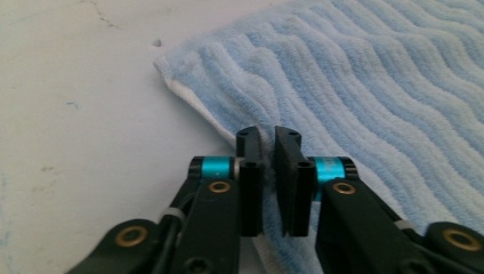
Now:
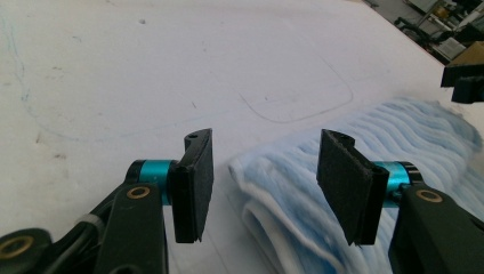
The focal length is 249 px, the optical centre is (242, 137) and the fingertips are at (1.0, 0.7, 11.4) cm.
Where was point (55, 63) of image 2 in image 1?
[45, 160]
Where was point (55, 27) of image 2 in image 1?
[45, 96]
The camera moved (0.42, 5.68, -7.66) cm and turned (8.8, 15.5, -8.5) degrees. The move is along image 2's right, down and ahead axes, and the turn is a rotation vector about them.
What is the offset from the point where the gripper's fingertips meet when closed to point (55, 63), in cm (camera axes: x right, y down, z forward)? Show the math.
Match in image 1: (45, 160)
Lens distortion: small
With the camera's turn undone = (45, 160) rotated by (-8.8, -15.5, 8.5) degrees = (-111, 167)
Shift in x = -111 − 55 = -166 px
Pixels from centre = -111 − 242 = -353 px
Depth = (focal length × move right − pixels from centre × move ahead) ÷ shift = (249 × 0.42 − (-353) × (-7.66)) ÷ (-166) = (104.58 − 2703.98) ÷ (-166) = -2599.4 ÷ (-166) = 15.7 cm
Right of the camera = (x − centre x) × depth ÷ focal length = (55 − 242) × 15.7 ÷ 249 = -11.8 cm
Down from the camera = (y − centre y) × depth ÷ focal length = (63 − 137) × 15.7 ÷ 249 = -4.7 cm
Offset = (right, down, depth) − fingertips = (-11.8, -4.7, 15.7) − (1.0, 0.7, 11.4) = (-12.8, -5.4, 4.3) cm
Would closing now pinch that exact spot? no
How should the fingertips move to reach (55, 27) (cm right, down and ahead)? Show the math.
Match in image 1: (45, 96)
Lens distortion: small
With the camera's turn undone = (45, 96) rotated by (-8.8, -15.5, 8.5) degrees = (-81, 85)
Shift in x = -81 − 55 = -136 px
Pixels from centre = -81 − 242 = -323 px
Depth = (focal length × move right − pixels from centre × move ahead) ÷ shift = (249 × 0.42 − (-323) × (-7.66)) ÷ (-136) = (104.58 − 2474.18) ÷ (-136) = -2369.6 ÷ (-136) = 17.4 cm
Right of the camera = (x − centre x) × depth ÷ focal length = (55 − 242) × 17.4 ÷ 249 = -13.1 cm
Down from the camera = (y − centre y) × depth ÷ focal length = (27 − 137) × 17.4 ÷ 249 = -7.7 cm
Offset = (right, down, depth) − fingertips = (-13.1, -7.7, 17.4) − (1.0, 0.7, 11.4) = (-14.1, -8.4, 6.0) cm
Would closing now pinch that exact spot? no
